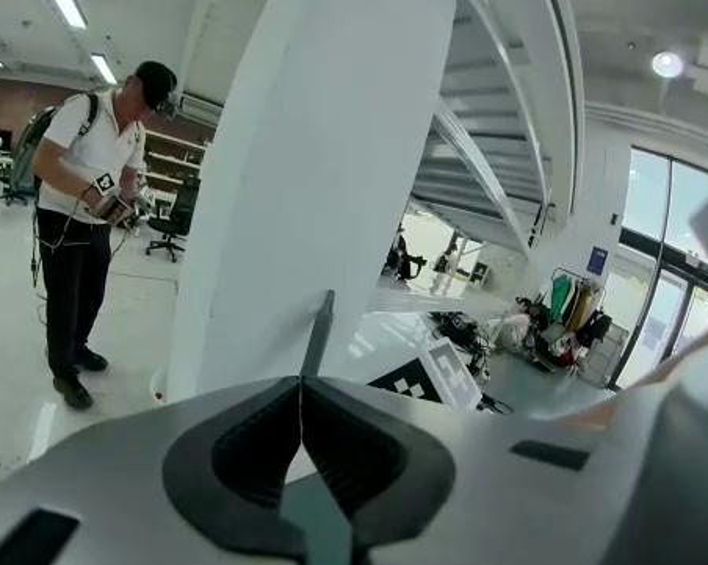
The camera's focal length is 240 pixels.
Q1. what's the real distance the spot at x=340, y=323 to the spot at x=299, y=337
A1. 0.062 m.

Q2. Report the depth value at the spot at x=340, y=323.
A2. 0.319 m.

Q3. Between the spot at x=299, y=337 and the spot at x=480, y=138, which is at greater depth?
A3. The spot at x=480, y=138.

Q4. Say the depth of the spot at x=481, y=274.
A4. 4.645 m.

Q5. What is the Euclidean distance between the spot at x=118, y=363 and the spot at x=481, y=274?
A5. 5.476 m.

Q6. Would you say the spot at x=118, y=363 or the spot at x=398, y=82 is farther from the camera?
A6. The spot at x=118, y=363.

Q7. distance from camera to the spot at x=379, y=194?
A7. 0.269 m.

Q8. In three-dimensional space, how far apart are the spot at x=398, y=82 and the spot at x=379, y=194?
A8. 0.136 m.

